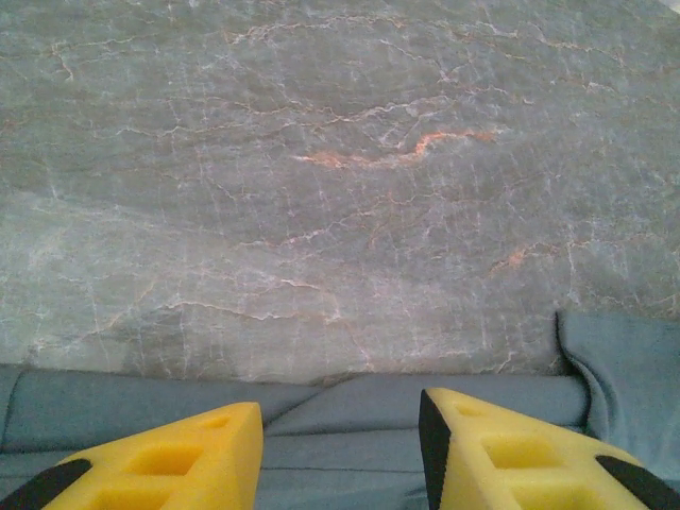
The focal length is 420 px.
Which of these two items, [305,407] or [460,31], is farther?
[460,31]

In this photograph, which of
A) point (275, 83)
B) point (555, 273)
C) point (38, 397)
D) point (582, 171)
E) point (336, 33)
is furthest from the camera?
point (582, 171)

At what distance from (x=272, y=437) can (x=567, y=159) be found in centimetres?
33.1

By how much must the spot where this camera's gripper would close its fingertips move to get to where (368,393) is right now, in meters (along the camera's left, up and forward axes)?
(-0.018, -0.044, 0.144)

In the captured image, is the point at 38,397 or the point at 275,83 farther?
the point at 275,83

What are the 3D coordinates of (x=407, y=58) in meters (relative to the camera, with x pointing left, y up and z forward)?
(-0.054, 0.148, 0.312)

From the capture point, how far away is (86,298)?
0.679 feet

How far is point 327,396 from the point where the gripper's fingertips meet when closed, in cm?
14.2

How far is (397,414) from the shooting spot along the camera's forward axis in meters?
0.24

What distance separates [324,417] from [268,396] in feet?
0.11

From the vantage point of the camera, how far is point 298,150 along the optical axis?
26.5 cm

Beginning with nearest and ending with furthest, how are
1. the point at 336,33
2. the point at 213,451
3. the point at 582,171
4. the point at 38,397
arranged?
the point at 213,451, the point at 38,397, the point at 336,33, the point at 582,171

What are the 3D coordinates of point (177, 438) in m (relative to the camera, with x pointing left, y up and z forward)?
(0.027, -0.032, 0.072)

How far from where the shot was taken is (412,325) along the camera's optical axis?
0.28 m

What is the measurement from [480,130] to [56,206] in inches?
11.49

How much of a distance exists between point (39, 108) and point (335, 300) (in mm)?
189

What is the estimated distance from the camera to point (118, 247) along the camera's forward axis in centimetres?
21.6

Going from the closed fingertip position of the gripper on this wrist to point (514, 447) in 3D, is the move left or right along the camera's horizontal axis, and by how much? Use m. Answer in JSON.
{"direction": "right", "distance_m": 0.030}

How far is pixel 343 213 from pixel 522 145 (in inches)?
7.04

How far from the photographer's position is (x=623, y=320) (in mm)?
357

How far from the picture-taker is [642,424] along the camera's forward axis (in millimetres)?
321

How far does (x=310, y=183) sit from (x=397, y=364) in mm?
128

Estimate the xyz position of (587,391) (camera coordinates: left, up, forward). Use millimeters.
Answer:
(-187, -101, 308)

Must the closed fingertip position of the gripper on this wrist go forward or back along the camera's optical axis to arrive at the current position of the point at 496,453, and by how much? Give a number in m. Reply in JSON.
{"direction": "back", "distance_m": 0.022}

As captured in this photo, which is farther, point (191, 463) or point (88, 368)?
point (88, 368)

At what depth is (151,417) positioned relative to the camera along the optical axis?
0.642 ft

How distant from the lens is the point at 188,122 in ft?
0.79
